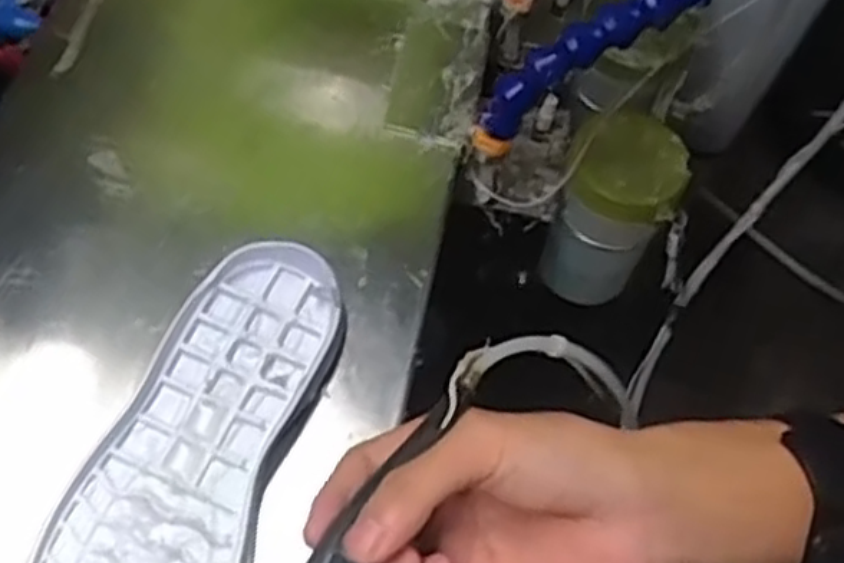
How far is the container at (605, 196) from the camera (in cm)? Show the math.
Edge pixels: (661, 121), (559, 298)
Actual size ≈ 13.4 cm
Size in the image = √((661 − 559)² + (298 − 121)²) = 204 px
Focal length ≈ 940 px
Distance = focal length × actual size ÷ size in the image = 940 × 13.4 ÷ 204 = 61.7 cm
